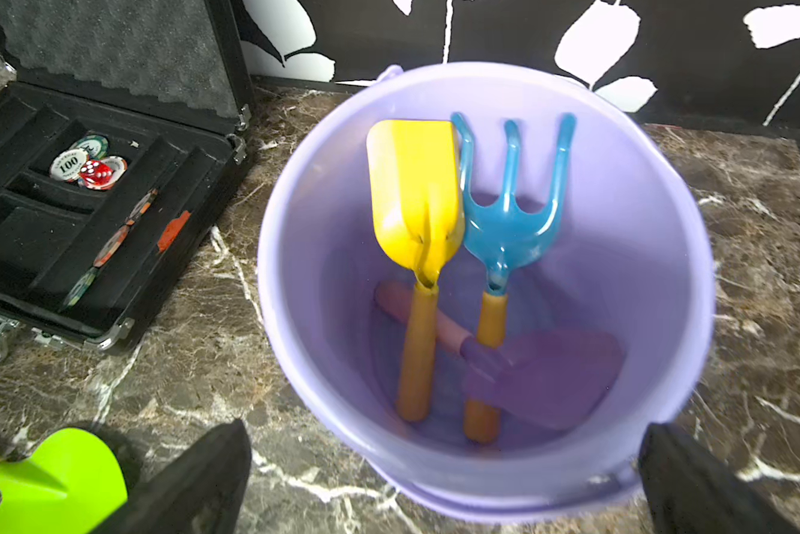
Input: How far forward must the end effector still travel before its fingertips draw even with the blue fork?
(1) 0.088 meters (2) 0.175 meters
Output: (2) 0.175 meters
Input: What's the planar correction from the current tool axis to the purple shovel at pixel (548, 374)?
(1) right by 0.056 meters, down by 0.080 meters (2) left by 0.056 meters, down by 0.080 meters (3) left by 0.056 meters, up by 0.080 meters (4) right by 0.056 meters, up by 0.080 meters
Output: (1) right by 0.056 meters, down by 0.080 meters
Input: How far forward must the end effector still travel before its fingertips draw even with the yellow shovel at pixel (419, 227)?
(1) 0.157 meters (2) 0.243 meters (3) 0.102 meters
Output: (1) 0.157 meters
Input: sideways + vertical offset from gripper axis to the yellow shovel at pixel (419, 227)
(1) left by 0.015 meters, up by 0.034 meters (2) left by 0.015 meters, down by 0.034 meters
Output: (2) left by 0.015 meters, down by 0.034 meters
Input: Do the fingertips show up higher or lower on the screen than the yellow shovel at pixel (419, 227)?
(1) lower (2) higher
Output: (1) lower
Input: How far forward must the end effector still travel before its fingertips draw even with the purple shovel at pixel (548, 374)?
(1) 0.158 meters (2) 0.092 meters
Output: (2) 0.092 meters
